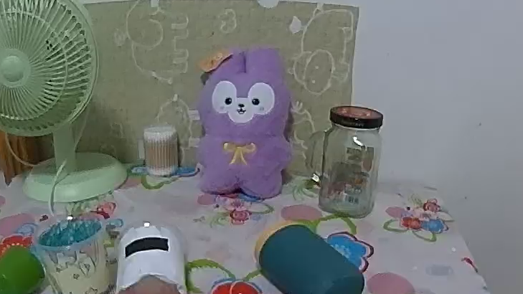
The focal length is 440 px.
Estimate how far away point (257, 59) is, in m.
0.645
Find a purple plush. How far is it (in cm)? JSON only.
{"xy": [242, 135], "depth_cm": 62.2}
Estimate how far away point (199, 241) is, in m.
0.539
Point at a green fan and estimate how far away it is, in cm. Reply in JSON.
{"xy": [29, 71], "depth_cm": 50.6}
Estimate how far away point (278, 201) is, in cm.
64.7
